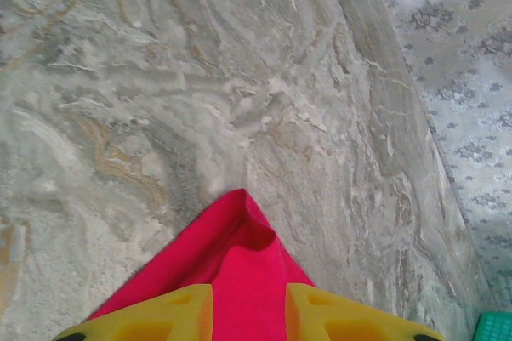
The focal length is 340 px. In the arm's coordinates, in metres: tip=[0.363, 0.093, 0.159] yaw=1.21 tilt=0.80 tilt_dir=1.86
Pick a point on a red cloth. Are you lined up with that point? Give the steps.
Red cloth: pixel (229, 248)
Spot straight below the gripper: (100, 234)
Gap right in the picture ≈ 0.092 m
Gap up in the picture ≈ -0.019 m
Picture right, in the arm's axes = (cos(yaw), sin(yaw)) = (cos(1.21), sin(1.21)) = (0.353, 0.936)
Picture up, in the arm's axes = (-sin(yaw), cos(yaw)) = (-0.936, 0.353)
Move = gap right × picture right + gap up × picture up = 0.092 × (0.353, 0.936) + (-0.019) × (-0.936, 0.353) = (0.050, 0.079) m
New position = tip + move = (0.363, 0.093) + (0.050, 0.079) = (0.413, 0.172) m
Distance to move = √(0.050² + 0.079²) = 0.093 m
Lined up (within 0.02 m)? 0.093 ≥ 0.02, so no
